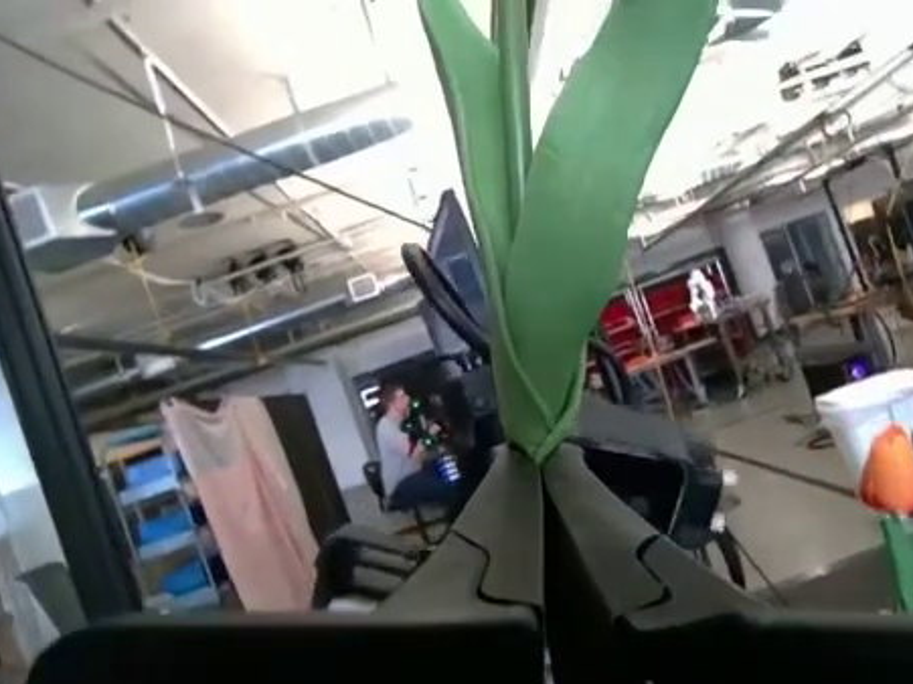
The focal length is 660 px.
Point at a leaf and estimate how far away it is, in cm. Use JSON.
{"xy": [624, 88], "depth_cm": 9.3}
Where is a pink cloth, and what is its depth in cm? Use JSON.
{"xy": [229, 444], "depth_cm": 408.3}
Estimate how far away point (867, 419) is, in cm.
296.7
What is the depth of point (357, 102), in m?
3.402
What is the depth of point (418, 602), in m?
0.060
